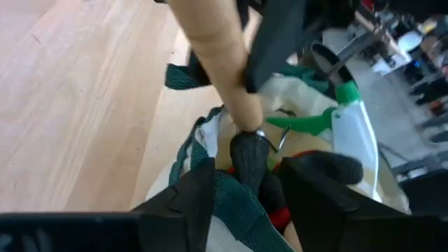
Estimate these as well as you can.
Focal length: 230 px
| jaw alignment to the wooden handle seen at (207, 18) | 1.5 cm to the left, 6.2 cm up. |
